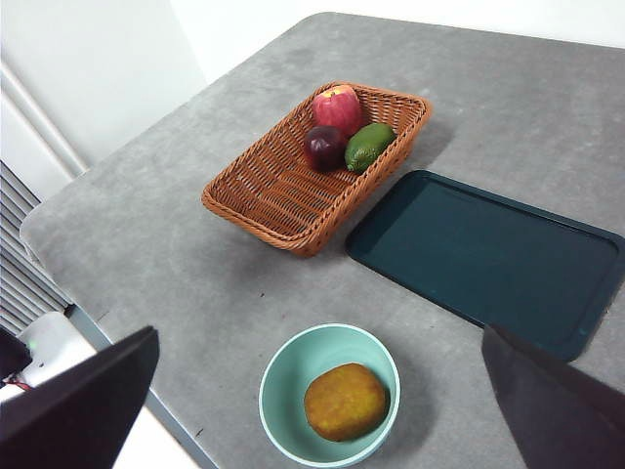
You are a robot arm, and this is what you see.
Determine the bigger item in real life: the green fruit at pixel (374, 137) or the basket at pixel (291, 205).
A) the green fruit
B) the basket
B
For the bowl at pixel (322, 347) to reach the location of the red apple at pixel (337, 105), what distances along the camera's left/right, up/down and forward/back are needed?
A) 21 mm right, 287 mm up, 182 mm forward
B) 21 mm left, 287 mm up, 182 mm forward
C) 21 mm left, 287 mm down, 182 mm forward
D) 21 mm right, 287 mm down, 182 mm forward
A
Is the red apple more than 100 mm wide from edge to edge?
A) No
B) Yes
A
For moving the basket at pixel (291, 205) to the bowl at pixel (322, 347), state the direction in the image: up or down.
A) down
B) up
A
